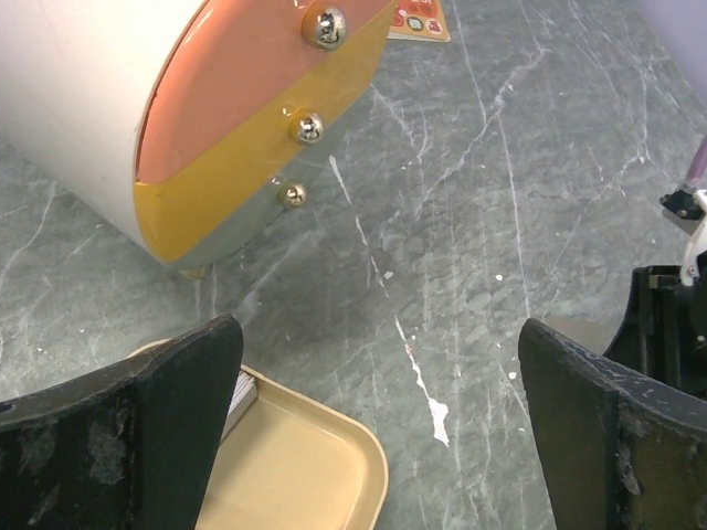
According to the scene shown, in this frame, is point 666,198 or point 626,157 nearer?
point 666,198

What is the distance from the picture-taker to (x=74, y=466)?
0.252 ft

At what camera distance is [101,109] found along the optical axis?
0.660ft

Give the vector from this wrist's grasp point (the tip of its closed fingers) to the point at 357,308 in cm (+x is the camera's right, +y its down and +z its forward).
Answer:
(-0.4, 1.9, 25.9)

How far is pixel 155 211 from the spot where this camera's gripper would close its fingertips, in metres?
0.14

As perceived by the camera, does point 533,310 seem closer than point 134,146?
No

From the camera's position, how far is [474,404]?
1.295 feet

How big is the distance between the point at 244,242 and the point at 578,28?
601 mm

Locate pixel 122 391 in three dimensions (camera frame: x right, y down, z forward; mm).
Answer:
(-42, 23, 91)

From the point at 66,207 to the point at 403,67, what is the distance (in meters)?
0.37

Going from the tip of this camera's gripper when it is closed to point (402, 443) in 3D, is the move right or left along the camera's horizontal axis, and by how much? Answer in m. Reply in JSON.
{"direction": "right", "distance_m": 0.031}

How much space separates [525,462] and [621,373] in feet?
1.09

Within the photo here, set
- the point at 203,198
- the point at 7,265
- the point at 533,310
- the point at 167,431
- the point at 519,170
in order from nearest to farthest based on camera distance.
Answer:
the point at 167,431
the point at 203,198
the point at 7,265
the point at 533,310
the point at 519,170

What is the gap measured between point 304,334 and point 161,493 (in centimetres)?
28.6

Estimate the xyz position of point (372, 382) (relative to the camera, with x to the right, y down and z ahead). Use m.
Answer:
(0.016, 0.095, 0.384)

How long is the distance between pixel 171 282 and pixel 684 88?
29.73 inches

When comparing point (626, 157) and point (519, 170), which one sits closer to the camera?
point (519, 170)

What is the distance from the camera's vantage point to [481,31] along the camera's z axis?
23.86 inches

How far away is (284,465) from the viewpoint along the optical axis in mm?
345

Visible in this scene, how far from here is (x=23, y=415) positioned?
0.08 metres

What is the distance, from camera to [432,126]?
51.6 centimetres

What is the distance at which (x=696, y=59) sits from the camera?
2.354 ft

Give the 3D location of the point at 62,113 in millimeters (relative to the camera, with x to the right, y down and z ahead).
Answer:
(-124, -65, 215)

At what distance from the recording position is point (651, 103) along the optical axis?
25.06 inches

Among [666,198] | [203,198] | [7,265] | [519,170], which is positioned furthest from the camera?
[519,170]

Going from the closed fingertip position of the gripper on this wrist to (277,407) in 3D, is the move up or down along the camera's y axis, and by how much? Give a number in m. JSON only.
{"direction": "down", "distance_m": 0.088}

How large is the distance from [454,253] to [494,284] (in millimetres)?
49
